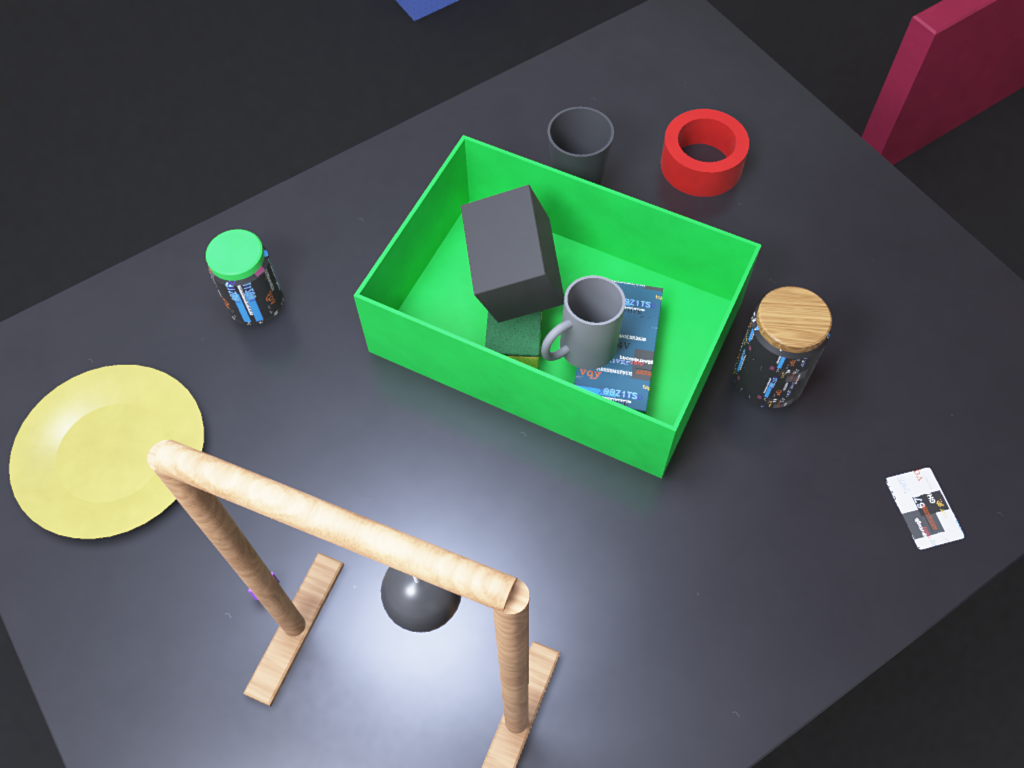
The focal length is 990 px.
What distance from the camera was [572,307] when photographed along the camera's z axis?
1.12 meters

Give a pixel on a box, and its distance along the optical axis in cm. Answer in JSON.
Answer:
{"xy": [512, 254], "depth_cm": 108.7}

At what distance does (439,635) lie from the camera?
1.03m

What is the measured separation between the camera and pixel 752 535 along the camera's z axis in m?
1.08

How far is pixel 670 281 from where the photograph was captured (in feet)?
4.06

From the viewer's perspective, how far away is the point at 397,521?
1091 millimetres

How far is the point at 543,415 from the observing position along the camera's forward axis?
3.672 feet

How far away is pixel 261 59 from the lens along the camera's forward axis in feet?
7.99

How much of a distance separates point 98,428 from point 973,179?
1.93 metres

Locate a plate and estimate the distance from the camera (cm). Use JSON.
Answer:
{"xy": [101, 450], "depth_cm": 113.3}

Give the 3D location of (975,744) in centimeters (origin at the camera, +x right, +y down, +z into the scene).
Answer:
(76.9, 59.8, 164.4)

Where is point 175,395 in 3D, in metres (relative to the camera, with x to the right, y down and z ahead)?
(-0.393, 0.013, 1.156)

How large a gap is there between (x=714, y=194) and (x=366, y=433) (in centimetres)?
55.5

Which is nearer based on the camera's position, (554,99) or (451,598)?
(451,598)

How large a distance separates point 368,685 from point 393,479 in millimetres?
227

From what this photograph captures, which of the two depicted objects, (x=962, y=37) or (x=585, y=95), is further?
(x=962, y=37)

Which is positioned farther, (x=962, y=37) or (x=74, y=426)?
(x=962, y=37)

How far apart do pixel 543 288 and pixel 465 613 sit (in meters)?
0.36

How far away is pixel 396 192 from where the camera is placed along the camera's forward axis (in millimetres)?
1315
